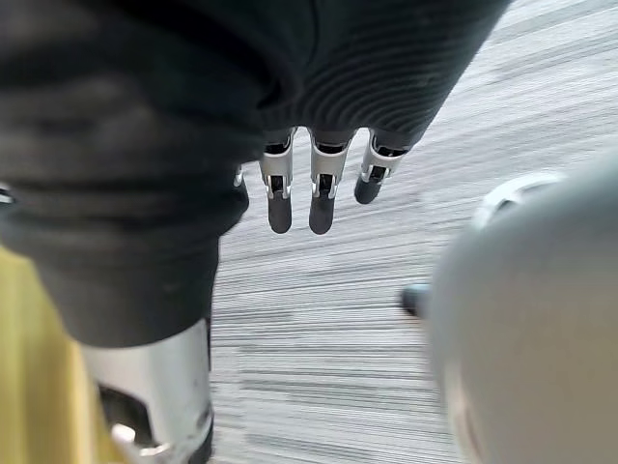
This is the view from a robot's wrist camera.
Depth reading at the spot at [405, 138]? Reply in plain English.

The spot at [405, 138] lies at roughly 0.092 metres from the camera.

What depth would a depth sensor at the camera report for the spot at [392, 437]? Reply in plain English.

The picture puts the spot at [392, 437] at a depth of 0.532 metres.

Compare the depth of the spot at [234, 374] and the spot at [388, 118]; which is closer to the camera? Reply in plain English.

The nearer to the camera, of the spot at [234, 374] and the spot at [388, 118], is the spot at [388, 118].

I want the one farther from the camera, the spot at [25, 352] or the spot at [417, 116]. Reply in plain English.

Ranking the spot at [25, 352] and the spot at [417, 116] by depth, the farther comes out as the spot at [25, 352].

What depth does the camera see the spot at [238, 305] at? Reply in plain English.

The spot at [238, 305] is at a depth of 0.704 metres.

